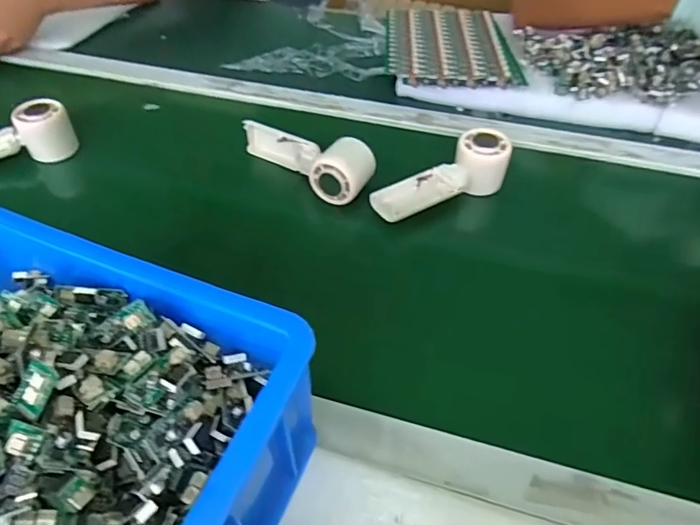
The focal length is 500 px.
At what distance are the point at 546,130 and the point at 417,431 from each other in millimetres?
440

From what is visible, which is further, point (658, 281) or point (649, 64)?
point (658, 281)

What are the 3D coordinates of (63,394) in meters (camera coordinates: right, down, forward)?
(-0.134, 0.062, 0.228)

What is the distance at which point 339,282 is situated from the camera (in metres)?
0.62

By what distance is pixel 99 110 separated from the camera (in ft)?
2.12

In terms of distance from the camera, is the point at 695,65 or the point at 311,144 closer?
the point at 311,144

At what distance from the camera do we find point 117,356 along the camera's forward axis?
24.7 centimetres

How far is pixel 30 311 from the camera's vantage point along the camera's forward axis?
27.6 cm

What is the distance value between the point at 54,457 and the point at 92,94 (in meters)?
0.60

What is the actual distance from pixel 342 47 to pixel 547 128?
0.33 meters

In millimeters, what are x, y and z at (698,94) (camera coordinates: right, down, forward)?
(432, -208, 633)

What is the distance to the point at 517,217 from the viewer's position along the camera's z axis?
83.9cm

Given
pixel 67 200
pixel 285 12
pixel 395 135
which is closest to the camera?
pixel 67 200

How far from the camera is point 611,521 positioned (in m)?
0.34

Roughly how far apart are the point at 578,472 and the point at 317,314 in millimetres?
347

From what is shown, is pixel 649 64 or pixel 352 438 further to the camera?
pixel 649 64

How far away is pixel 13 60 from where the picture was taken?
0.71 m

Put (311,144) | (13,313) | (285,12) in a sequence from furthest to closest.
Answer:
(285,12) → (311,144) → (13,313)

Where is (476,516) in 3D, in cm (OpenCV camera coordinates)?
(8.2, 16.5, 32.6)

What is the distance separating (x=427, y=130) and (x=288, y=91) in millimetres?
208

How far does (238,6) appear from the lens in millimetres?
1003

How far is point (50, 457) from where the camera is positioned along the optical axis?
20.8 cm

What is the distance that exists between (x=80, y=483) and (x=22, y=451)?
0.088ft
